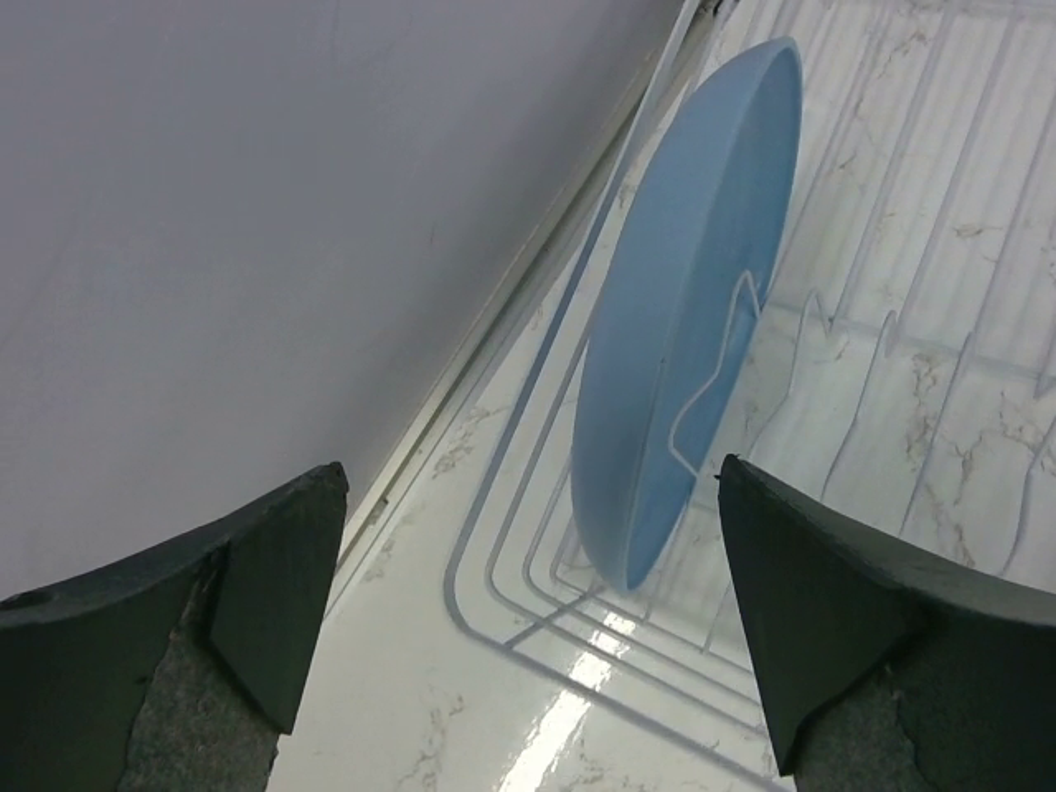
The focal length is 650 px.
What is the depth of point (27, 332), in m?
0.213
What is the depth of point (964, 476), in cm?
30.1
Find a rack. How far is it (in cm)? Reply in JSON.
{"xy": [893, 395], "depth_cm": 31.8}
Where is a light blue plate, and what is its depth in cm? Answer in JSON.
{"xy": [705, 218], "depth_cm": 15.9}
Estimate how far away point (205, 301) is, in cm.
26.3
